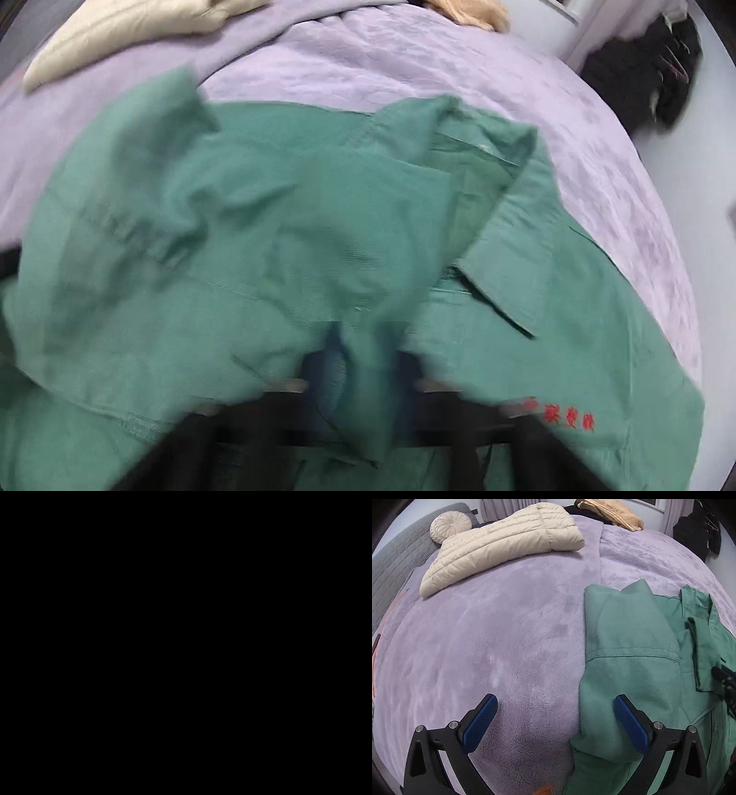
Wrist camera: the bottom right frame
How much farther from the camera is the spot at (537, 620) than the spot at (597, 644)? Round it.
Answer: 1 inch
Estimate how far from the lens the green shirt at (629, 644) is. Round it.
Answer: 5 inches
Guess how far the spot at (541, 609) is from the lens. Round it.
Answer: 7 inches
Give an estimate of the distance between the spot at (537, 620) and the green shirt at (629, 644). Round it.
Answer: 4 inches
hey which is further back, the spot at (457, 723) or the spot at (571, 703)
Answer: the spot at (571, 703)
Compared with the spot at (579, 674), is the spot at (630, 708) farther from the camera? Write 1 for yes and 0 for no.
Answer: 0
